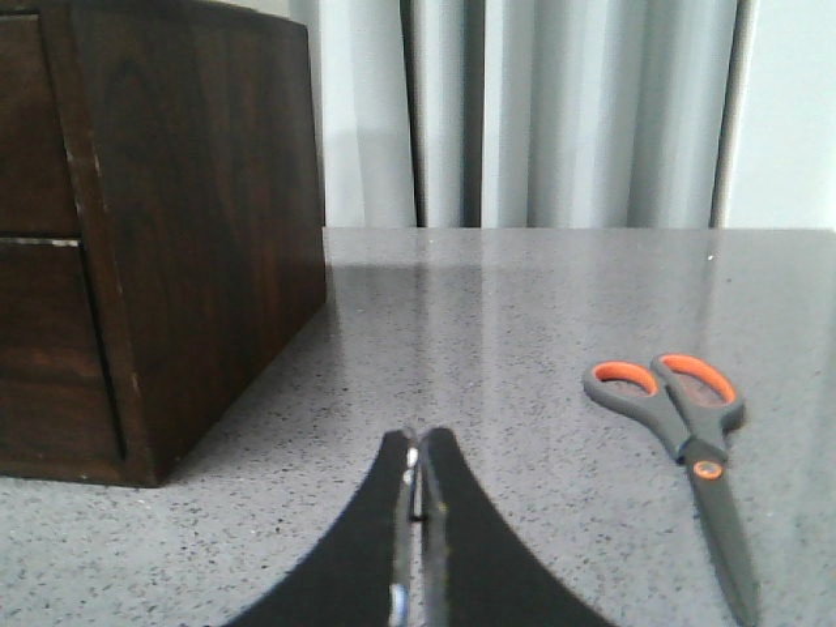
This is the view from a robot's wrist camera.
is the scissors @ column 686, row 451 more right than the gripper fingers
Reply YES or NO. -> YES
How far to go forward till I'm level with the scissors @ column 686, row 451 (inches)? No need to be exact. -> about 6 in
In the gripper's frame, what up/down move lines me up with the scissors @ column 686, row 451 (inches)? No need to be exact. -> down: 4 in
